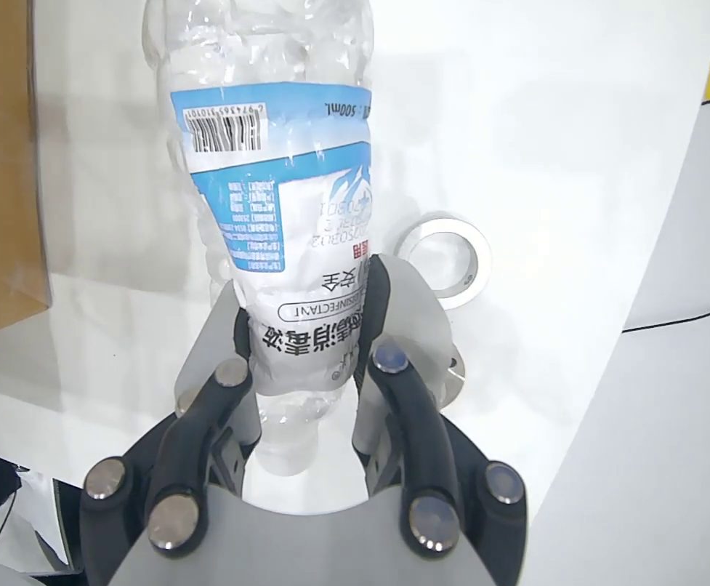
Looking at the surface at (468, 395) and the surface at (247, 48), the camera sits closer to the surface at (247, 48).
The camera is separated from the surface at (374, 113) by 185 mm.
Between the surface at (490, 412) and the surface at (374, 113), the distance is 195 mm.
